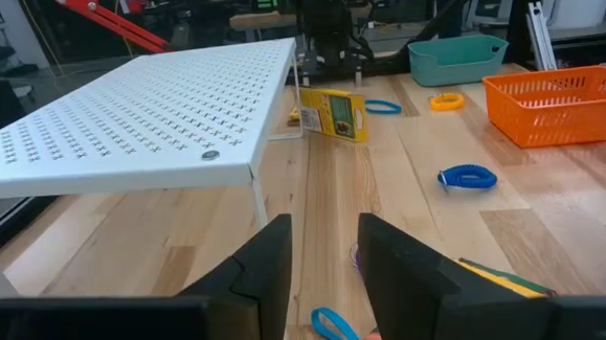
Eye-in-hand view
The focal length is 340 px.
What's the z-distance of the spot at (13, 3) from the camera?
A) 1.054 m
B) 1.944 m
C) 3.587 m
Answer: C
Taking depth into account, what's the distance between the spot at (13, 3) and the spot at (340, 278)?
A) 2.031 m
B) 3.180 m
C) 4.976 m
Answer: C
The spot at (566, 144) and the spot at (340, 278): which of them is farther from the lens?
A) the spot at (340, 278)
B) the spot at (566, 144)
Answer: B
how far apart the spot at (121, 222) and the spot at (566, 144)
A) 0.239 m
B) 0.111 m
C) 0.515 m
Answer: C
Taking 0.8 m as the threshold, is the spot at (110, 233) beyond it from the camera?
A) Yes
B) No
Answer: B
